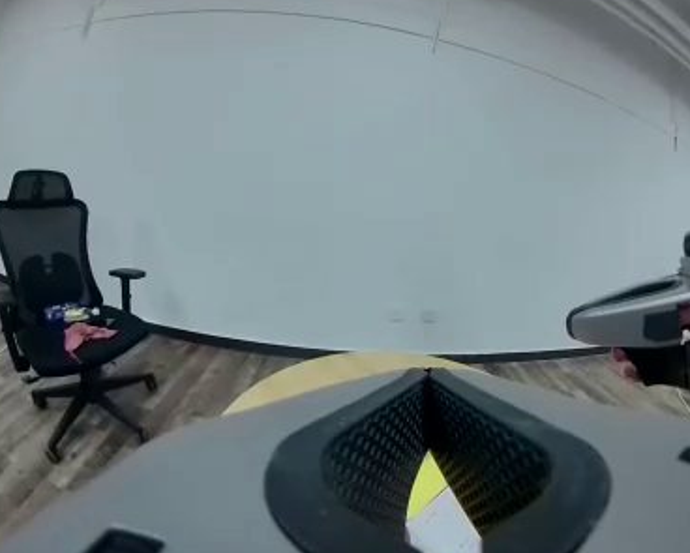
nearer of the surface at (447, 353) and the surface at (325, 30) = The surface at (325, 30)
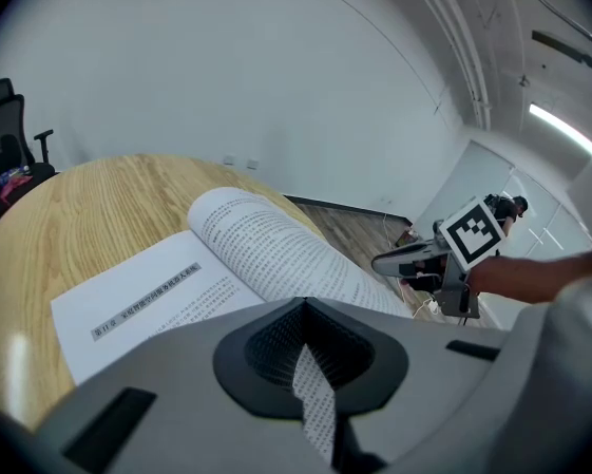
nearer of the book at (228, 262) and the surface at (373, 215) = The book at (228, 262)
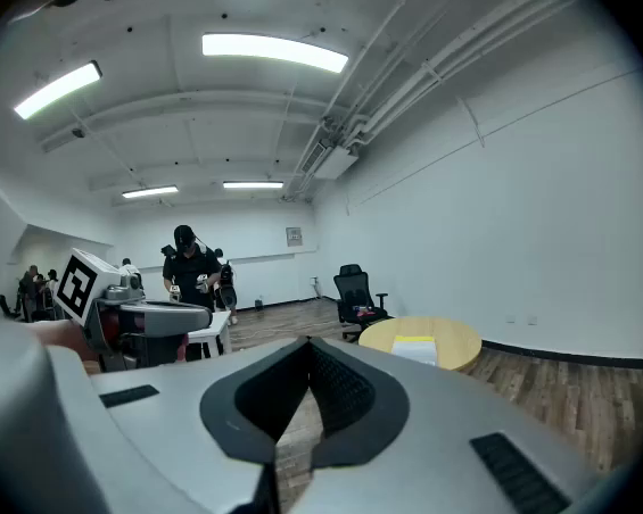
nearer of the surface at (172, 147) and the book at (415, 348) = The book at (415, 348)
